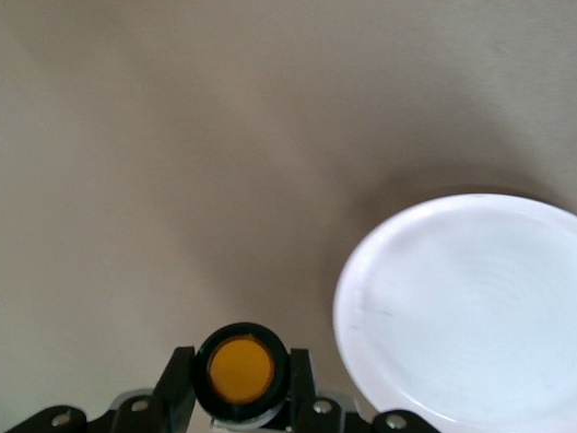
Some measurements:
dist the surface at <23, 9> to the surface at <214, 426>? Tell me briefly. Roughly 411 millimetres in a straight line.
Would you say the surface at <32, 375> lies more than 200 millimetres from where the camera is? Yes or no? yes
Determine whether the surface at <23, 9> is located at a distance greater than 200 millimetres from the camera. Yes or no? yes
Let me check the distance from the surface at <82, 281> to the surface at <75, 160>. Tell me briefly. About 126 millimetres, straight-line.
